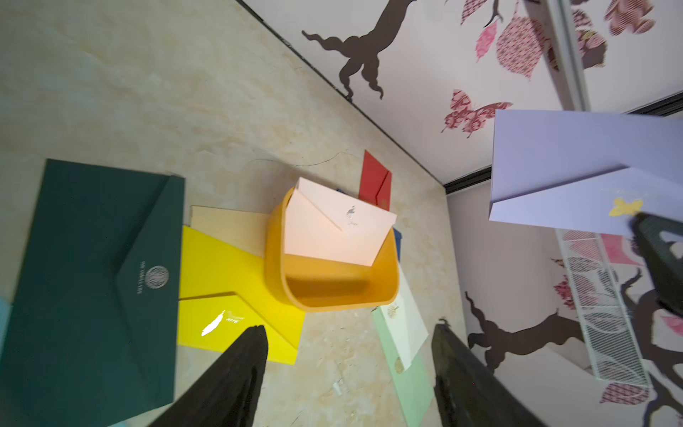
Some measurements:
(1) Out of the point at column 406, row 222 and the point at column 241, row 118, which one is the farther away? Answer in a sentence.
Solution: Checking the point at column 406, row 222 against the point at column 241, row 118, the farther from the camera turns out to be the point at column 406, row 222.
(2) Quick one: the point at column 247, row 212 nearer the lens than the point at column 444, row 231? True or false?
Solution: true
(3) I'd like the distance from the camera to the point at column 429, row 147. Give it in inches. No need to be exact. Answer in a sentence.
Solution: Measured from the camera, the point at column 429, row 147 is 32 inches away.
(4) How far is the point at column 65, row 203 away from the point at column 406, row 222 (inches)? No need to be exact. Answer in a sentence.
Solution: A string stretched from the point at column 65, row 203 to the point at column 406, row 222 would measure 24 inches.
